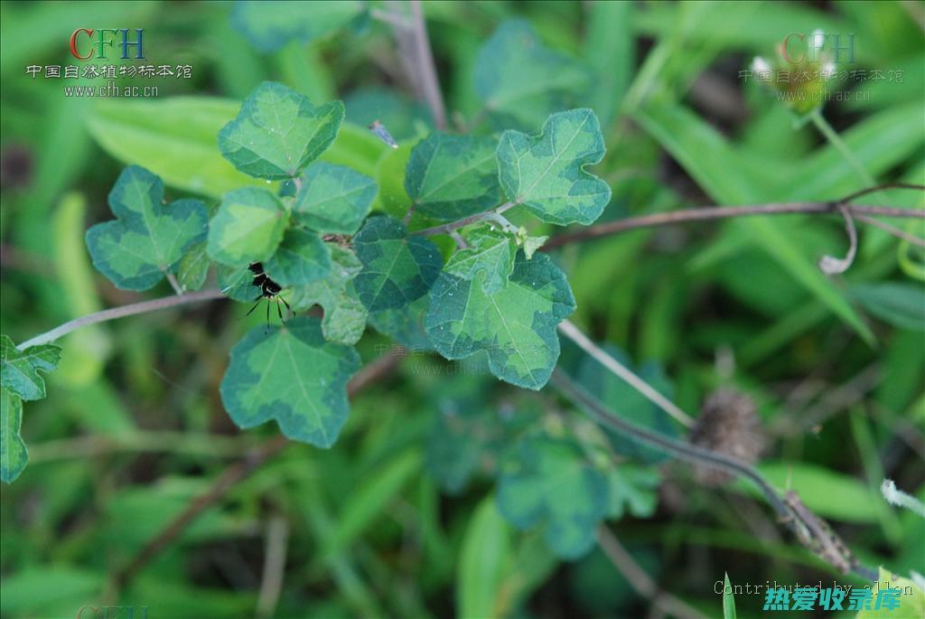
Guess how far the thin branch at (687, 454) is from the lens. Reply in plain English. The camera depth at the thin branch at (687, 454) is 27.9 cm.
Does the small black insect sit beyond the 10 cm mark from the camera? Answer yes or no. yes
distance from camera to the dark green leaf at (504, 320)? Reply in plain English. In this image, the depth of the dark green leaf at (504, 320) is roughly 23.0 cm.
